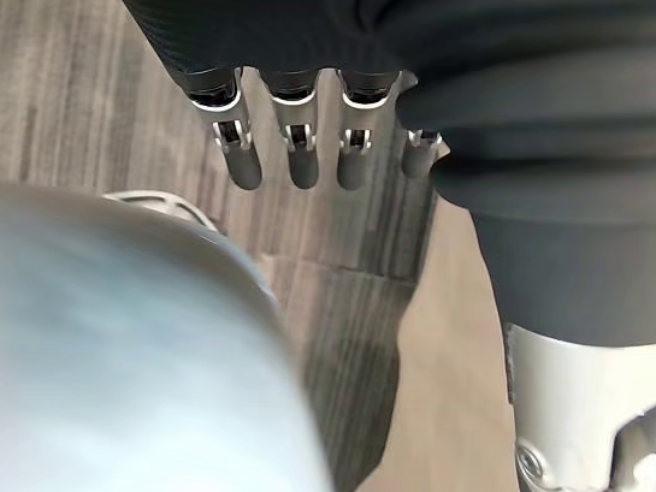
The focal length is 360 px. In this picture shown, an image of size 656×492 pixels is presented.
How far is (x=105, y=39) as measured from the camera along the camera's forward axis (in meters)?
0.565

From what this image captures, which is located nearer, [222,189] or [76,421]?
[76,421]

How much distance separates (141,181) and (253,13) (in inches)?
23.70

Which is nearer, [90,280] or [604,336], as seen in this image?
[604,336]

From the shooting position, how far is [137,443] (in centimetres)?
7.7

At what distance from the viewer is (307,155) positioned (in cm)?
17.1

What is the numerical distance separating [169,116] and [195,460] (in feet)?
2.011

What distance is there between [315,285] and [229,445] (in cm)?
58.8

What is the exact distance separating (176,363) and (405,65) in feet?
0.280

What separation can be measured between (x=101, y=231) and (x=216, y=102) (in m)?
0.055

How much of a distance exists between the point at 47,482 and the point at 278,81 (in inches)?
4.83

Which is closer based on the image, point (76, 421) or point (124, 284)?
point (76, 421)

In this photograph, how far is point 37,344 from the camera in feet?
0.265

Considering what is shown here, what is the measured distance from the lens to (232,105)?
5.05 inches

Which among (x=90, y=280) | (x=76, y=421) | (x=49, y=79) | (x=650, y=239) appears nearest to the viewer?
(x=650, y=239)

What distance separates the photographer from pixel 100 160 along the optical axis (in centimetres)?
58.2

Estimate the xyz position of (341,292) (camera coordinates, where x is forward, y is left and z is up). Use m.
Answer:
(0.687, -0.025, -0.089)

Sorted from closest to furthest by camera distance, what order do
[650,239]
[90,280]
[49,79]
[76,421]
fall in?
[650,239] → [76,421] → [90,280] → [49,79]

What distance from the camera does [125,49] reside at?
571 millimetres

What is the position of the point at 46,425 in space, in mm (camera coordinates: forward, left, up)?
(71, 54, -35)

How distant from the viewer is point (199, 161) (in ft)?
1.994

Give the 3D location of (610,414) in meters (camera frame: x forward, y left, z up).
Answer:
(0.058, -0.047, -0.028)

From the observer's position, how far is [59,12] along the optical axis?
0.548 meters
